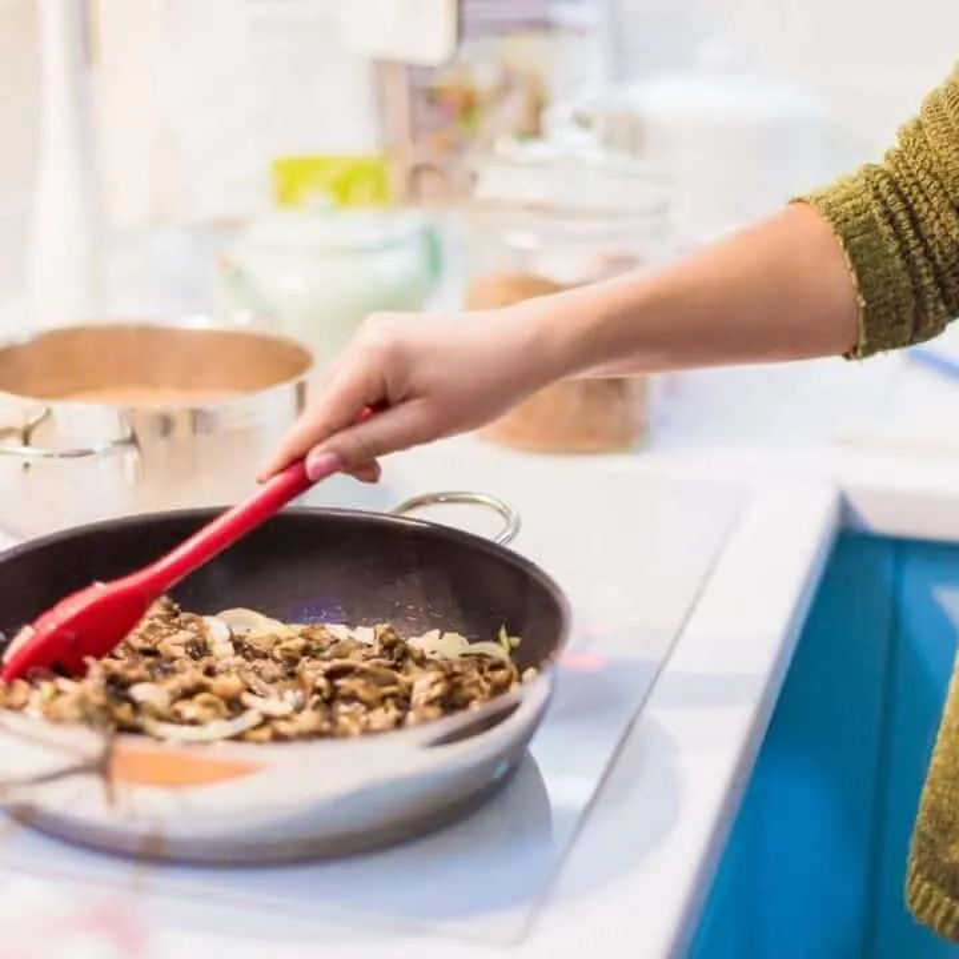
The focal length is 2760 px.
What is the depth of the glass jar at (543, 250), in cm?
182.4
